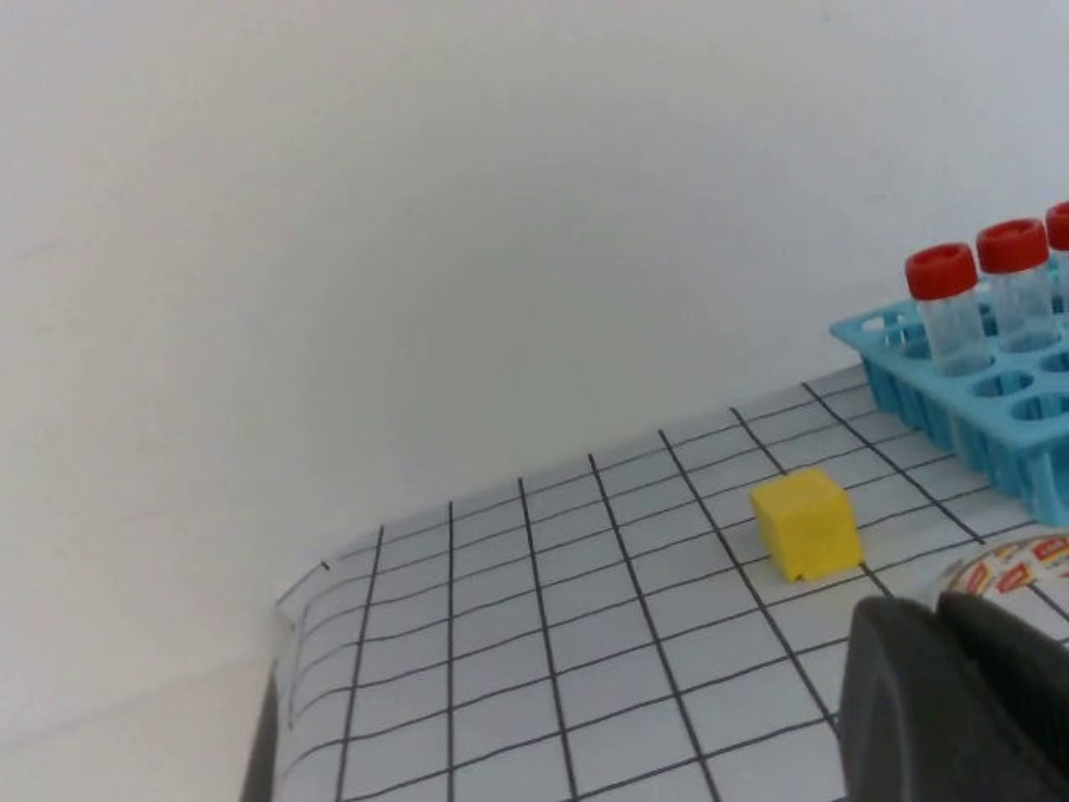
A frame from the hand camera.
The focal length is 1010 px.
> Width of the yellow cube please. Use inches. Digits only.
1.8
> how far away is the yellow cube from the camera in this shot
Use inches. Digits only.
18.4
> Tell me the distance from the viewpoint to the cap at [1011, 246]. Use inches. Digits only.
18.6
